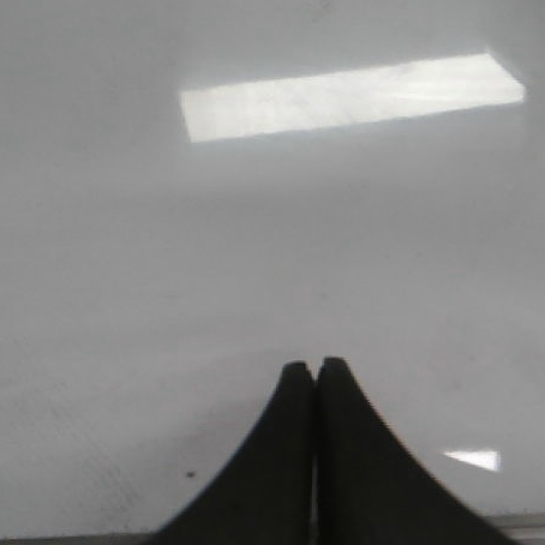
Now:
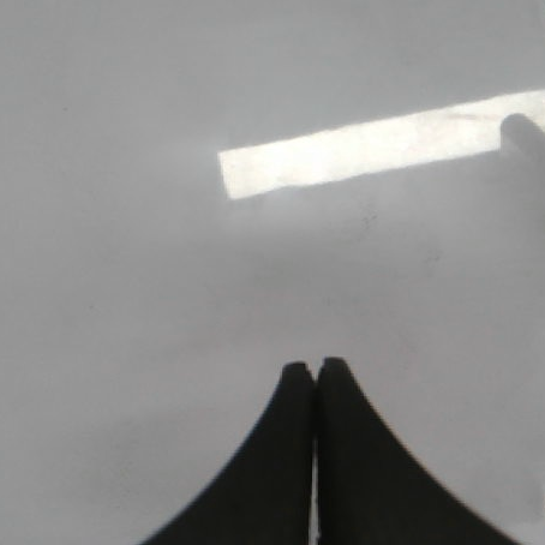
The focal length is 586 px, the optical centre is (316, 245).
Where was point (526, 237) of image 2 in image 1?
[536, 31]
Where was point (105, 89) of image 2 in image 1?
out of view
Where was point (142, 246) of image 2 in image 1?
[15, 15]
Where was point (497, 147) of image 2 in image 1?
out of view
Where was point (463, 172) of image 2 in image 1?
out of view
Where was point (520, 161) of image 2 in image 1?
out of view
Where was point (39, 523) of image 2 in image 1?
out of view
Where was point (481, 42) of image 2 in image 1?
out of view
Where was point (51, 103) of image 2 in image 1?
out of view
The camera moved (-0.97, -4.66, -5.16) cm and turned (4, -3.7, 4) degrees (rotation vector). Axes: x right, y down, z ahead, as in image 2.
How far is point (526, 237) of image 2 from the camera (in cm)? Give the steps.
In image 1: (536, 31)
Lens distortion: small
Without the rotation = (536, 31) rotated by (-4, 3.7, -4) degrees = (560, 55)
Parallax in y = 55 - 237 = -182 px
Pixels from centre = 55 - 245 = -190 px
Depth = (focal length * move down - pixels from centre * move ahead) / parallax = (586 * (-4.66) - (-190) * (-5.16)) / (-182) = (-2730.76 - 980.4) / (-182) = -3711.16 / (-182) = 20.4 cm
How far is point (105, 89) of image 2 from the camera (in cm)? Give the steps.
In image 1: out of view, so can't triangulate
Depth: about 24.0 cm
